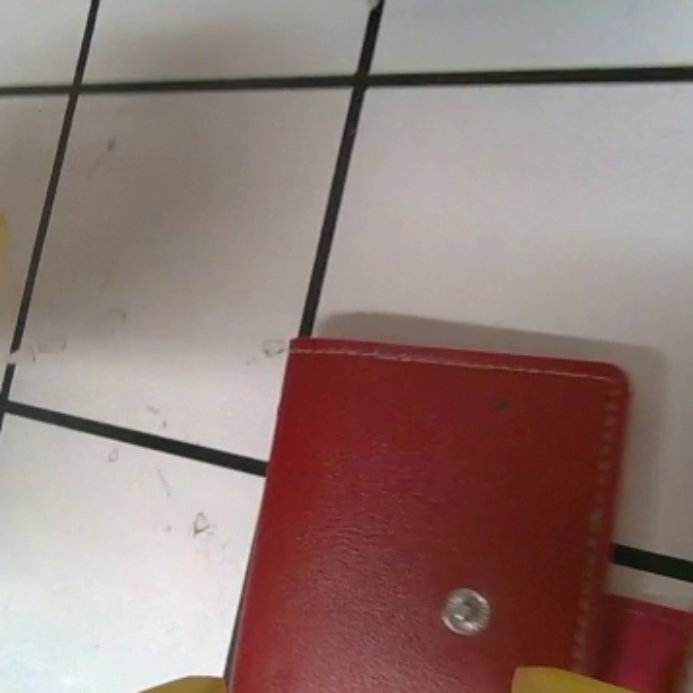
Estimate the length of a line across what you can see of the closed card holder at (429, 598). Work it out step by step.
Actual size ~ 7.6 cm
Edges: (248, 570), (600, 638)
Size in the image = sqrt((600 - 248)**2 + (638 - 570)**2) = 359 px
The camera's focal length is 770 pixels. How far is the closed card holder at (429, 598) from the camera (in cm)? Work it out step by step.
Depth = focal length * actual size / size in the image = 770 * 7.6 / 359 = 16.3 cm
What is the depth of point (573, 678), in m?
0.086
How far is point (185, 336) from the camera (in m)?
0.205
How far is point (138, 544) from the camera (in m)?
0.204
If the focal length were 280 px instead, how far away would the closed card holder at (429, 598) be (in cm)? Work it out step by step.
Depth = focal length * actual size / size in the image = 280 * 7.6 / 359 = 5.9 cm
